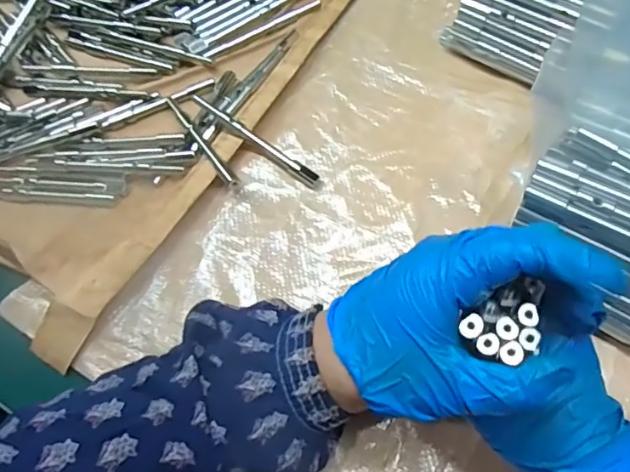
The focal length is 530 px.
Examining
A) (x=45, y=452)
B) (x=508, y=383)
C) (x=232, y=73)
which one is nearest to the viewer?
(x=508, y=383)

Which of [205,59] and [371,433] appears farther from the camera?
[205,59]

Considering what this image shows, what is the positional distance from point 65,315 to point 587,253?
0.310 metres

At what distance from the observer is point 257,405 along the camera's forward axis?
0.251 meters

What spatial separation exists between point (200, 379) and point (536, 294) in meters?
0.160

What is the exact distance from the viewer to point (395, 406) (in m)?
0.228

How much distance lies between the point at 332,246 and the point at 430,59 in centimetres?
18.3

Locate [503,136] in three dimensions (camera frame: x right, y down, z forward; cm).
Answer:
(14.0, -7.4, 37.1)

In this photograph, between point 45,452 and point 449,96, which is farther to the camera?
point 449,96

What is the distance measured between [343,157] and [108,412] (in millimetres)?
222

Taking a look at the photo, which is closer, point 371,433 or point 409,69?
point 371,433

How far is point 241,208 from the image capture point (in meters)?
0.388

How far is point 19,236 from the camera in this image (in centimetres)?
39.1

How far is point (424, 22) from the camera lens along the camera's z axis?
43.6 cm

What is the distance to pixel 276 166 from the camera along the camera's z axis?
0.398 m

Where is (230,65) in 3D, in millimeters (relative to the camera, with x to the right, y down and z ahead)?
(-69, -145, 448)

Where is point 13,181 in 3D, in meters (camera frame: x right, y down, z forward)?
(-0.224, -0.043, 0.429)

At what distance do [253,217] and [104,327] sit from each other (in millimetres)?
117

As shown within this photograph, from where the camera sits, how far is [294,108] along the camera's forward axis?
16.37 inches

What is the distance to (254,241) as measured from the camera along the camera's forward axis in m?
0.375

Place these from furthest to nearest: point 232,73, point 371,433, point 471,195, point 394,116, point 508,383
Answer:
point 232,73, point 394,116, point 471,195, point 371,433, point 508,383

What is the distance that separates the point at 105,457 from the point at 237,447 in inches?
2.33

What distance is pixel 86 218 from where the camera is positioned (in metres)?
0.400
